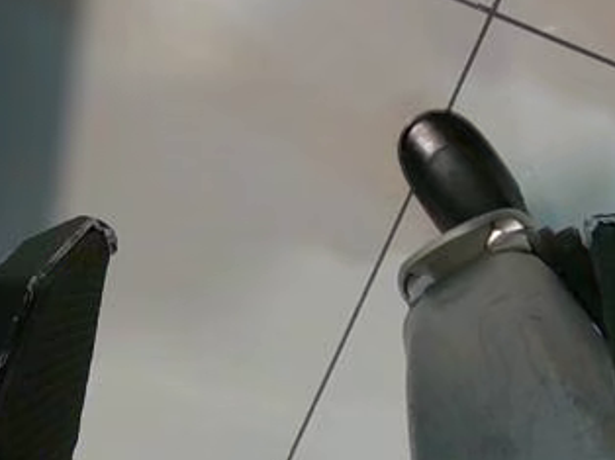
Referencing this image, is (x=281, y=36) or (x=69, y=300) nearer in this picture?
(x=69, y=300)

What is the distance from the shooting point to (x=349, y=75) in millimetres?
682

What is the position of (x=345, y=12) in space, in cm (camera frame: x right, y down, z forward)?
(3.3, -18.7, 67.2)

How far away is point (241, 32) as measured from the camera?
2.248 ft

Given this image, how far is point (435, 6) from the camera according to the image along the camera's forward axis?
0.662m

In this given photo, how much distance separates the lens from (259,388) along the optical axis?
75.4 centimetres

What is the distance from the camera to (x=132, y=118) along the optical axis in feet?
2.338

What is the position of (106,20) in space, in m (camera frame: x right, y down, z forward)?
(-0.180, -0.188, 0.699)

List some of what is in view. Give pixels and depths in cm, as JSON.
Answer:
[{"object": "white tile floor", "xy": [249, 87], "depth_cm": 69.4}]

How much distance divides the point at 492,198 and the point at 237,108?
9.19 inches

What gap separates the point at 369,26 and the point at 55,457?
622 mm

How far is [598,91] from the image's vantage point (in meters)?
0.666

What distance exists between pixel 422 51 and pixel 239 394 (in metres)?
0.355

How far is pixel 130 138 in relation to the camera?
2.354 feet

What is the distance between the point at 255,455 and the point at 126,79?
1.219ft

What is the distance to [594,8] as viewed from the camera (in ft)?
2.135

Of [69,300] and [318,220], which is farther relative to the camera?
[318,220]
